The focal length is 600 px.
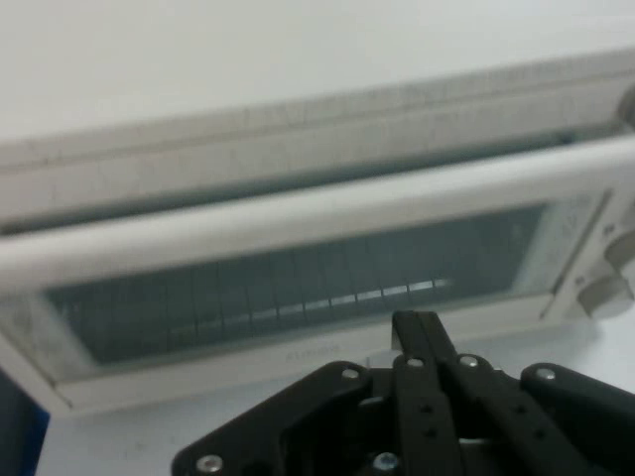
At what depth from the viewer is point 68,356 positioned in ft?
1.273

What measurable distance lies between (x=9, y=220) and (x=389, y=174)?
0.198 meters

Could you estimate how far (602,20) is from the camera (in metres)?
0.313

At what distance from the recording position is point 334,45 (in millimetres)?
307

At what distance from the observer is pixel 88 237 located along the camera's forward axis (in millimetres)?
268

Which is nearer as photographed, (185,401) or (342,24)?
(342,24)

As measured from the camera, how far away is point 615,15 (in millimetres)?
315

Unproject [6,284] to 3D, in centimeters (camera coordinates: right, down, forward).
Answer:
(-13.8, 2.1, 26.9)

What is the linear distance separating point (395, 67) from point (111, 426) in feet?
1.177

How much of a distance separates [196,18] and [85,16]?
0.060 metres

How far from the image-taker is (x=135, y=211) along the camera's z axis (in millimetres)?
316

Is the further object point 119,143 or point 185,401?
point 185,401

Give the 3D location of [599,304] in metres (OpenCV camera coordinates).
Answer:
(0.212, 0.051, 0.456)

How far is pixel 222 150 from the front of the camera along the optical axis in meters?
0.298

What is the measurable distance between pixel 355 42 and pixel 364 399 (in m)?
0.222

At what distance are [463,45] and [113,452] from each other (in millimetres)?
385

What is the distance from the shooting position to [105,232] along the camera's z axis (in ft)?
0.890

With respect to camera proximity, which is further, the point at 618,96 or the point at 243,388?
the point at 243,388

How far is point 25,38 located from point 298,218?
6.86 inches

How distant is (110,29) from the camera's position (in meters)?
0.319

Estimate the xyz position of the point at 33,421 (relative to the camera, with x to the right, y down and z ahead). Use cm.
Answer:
(-24.4, 15.8, 51.9)
